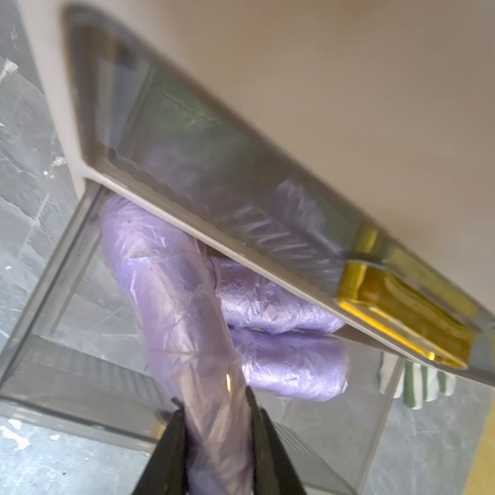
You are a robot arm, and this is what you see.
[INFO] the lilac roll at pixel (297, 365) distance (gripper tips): 92 millimeters
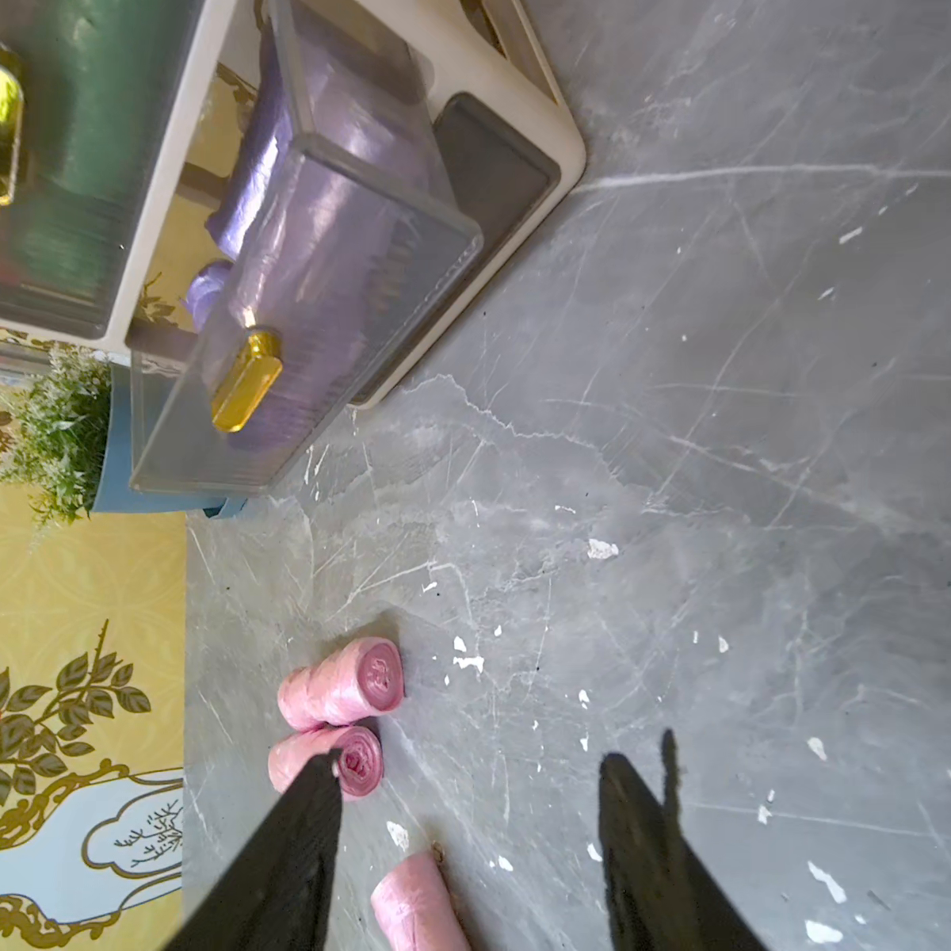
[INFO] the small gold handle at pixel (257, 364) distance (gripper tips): 146 millimeters
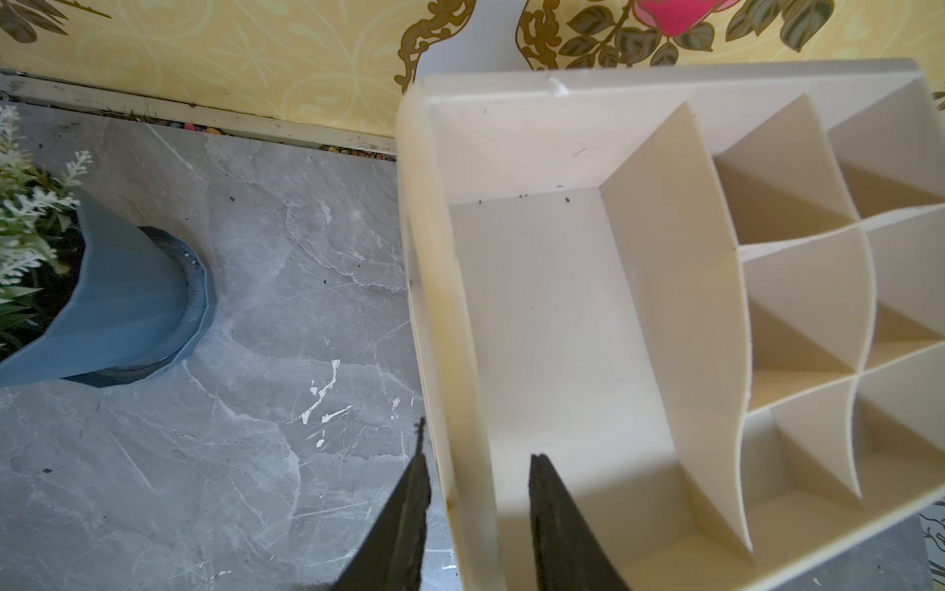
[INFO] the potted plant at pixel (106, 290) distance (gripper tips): 265 millimeters
